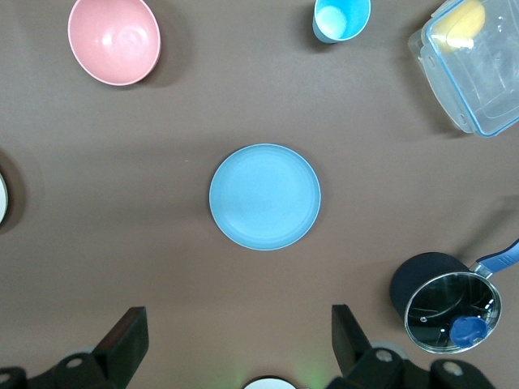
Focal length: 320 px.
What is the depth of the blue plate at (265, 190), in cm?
58.7
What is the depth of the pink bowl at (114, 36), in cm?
47.6
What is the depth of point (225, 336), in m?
0.668
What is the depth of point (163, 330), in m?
0.664
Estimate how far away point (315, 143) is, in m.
0.558
